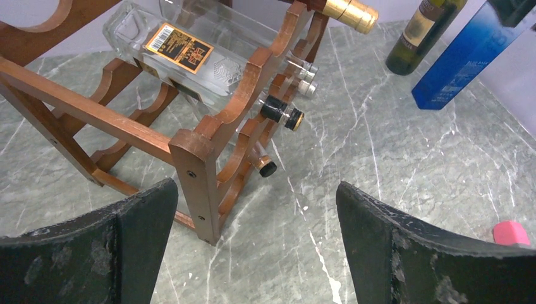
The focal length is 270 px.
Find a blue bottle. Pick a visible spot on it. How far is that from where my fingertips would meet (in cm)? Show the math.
Where the fingertips would meet: at (256, 185), depth ≈ 14.9 cm
Blue bottle: at (501, 20), depth ≈ 39.6 cm
Forward = object depth - fingertip depth = 39.6 - 14.9 = 24.7 cm
Right of the fingertips ≈ 35.0 cm
Down from the fingertips ≈ -21.2 cm
Total distance = sqrt(forward^2 + right^2 + down^2) = sqrt(24.7^2 + 35.0^2 + (-21.2)^2) = 47.8 cm
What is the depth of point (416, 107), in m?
0.619
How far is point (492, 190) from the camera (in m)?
0.530
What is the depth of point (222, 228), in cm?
42.4
